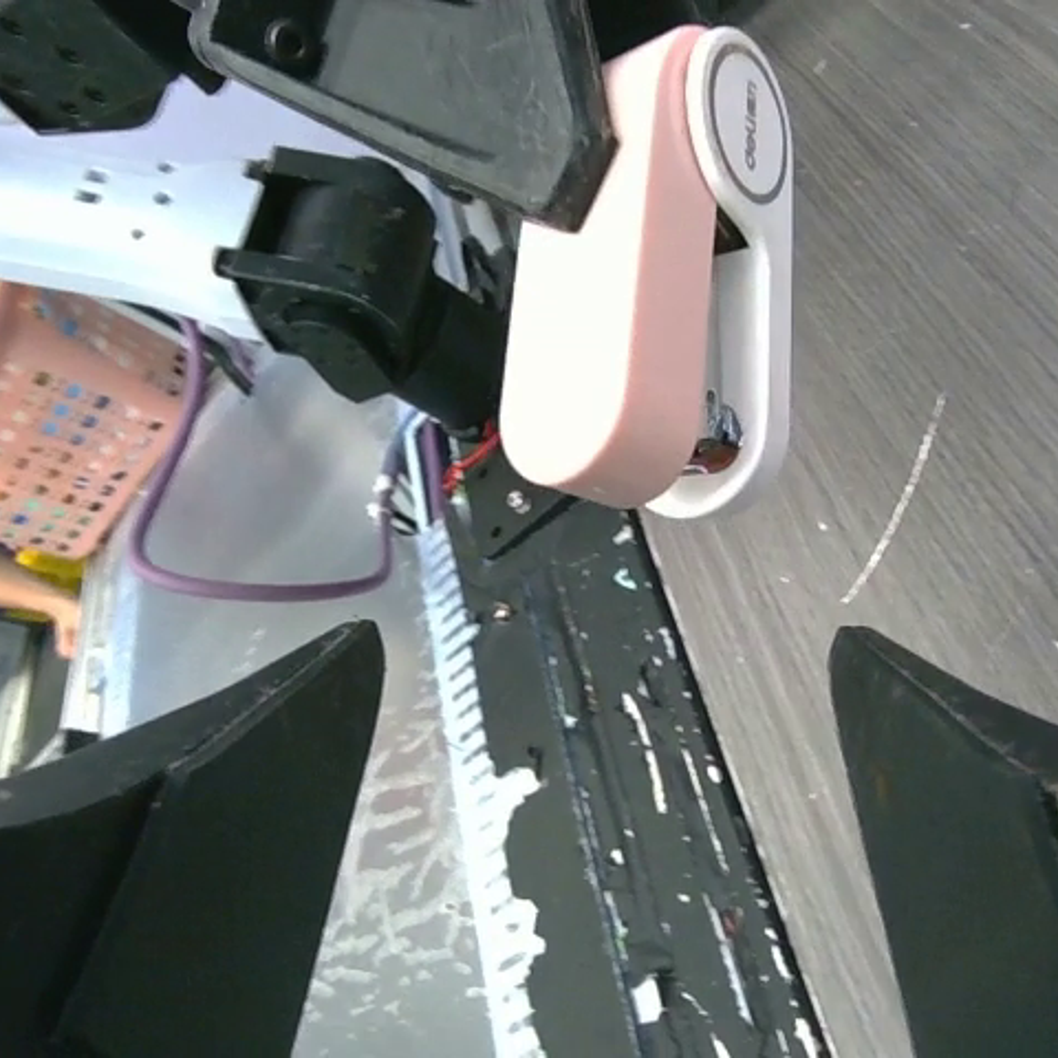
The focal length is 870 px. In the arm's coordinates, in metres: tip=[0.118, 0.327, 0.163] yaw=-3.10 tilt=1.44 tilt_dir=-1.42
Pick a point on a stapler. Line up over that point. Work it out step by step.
Stapler: pixel (651, 289)
Going straight down, the gripper lands at: (931, 803)
Offset right in the picture: about 0.046 m (measured parallel to the ground, though from here the point appears left of the landing spot)
Offset up in the picture: about 0.017 m
Picture right, in the arm's axes = (cos(yaw), sin(yaw)) = (cos(-3.10), sin(-3.10)) = (-0.999, -0.042)
Picture up, in the arm's axes = (-sin(yaw), cos(yaw)) = (0.042, -0.999)
Move = offset right * picture right + offset up * picture up = 0.046 * (-0.999, -0.042) + 0.017 * (0.042, -0.999) = (-0.045, -0.019) m
New position = tip + move = (0.118, 0.327) + (-0.045, -0.019) = (0.073, 0.308) m
Distance to move = sqrt((-0.045)^2 + (-0.019)^2) = 0.049 m
Lined up before moving (within 0.02 m)? 0.049 >= 0.02, so no
